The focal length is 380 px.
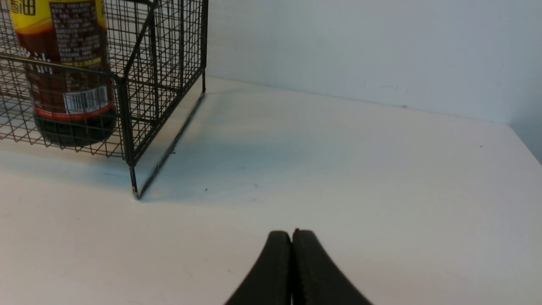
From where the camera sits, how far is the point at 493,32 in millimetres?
509

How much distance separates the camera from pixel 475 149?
0.509 metres

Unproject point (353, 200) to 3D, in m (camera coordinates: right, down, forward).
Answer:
(0.077, 0.042, 0.396)

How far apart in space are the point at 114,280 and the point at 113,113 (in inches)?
5.98

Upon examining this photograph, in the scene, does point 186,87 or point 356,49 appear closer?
point 186,87

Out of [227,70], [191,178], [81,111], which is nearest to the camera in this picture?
[81,111]

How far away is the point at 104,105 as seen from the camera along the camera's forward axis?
336mm

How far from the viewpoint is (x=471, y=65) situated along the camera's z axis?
53.7 cm

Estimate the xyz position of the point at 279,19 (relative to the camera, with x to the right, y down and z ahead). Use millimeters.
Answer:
(1, -194, 531)

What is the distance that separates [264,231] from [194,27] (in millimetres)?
290

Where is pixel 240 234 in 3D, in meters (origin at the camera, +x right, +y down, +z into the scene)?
(-0.034, 0.066, 0.337)

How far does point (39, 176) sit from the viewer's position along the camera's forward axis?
361 mm

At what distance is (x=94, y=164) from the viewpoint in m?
0.384

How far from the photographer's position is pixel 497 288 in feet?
1.068

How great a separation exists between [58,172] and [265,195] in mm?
198

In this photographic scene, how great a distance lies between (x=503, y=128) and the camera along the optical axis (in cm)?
56.7

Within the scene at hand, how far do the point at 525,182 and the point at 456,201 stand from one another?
114mm

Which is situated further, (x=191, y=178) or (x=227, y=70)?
(x=227, y=70)

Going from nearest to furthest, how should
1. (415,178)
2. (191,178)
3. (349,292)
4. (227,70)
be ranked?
(349,292), (191,178), (415,178), (227,70)

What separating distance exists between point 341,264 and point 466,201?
0.595 ft

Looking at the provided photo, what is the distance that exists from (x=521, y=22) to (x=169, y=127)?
1.533 ft

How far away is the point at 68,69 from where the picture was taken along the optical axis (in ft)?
0.937
